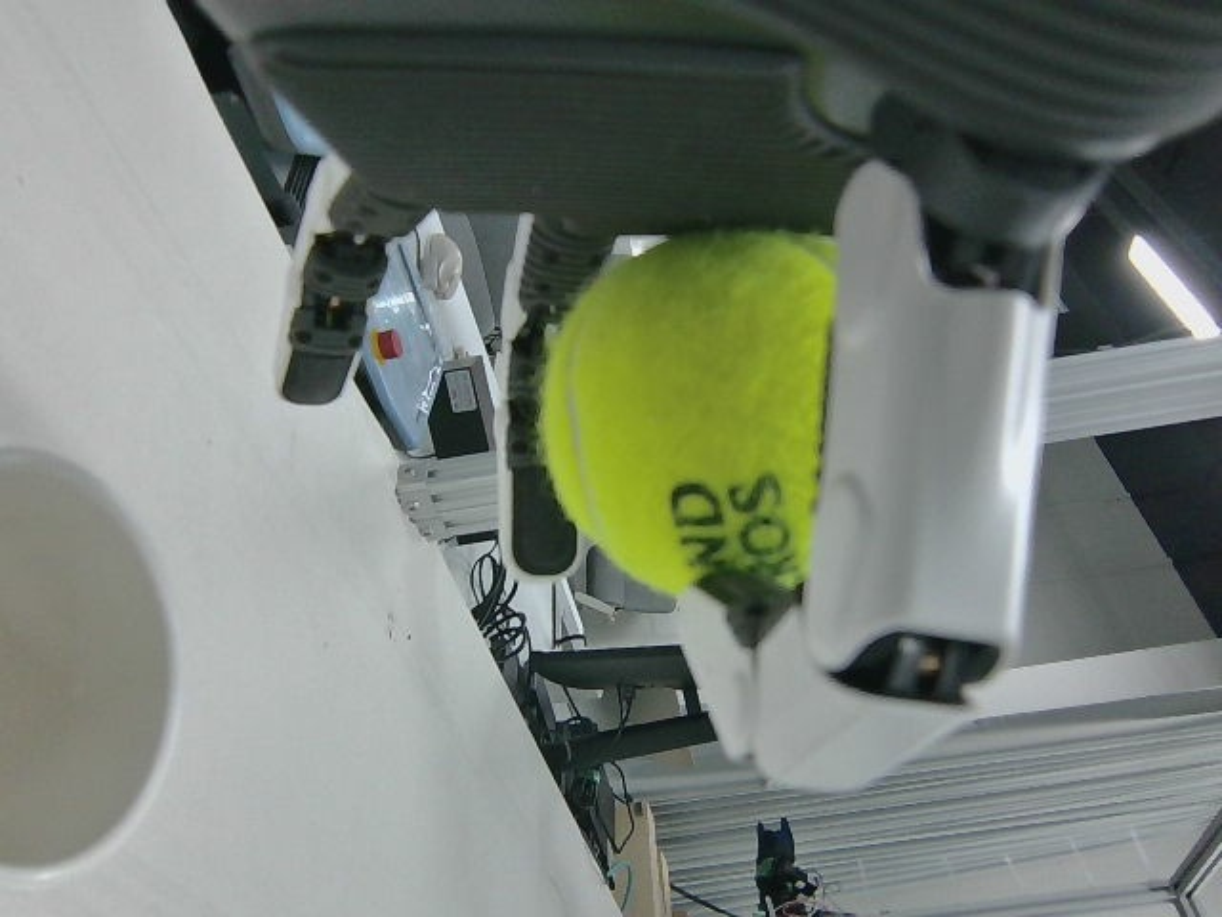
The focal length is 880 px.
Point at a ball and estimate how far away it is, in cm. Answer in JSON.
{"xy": [684, 377], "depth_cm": 10.9}
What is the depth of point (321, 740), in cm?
50.6
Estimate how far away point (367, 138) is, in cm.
9.3
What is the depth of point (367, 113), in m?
0.089
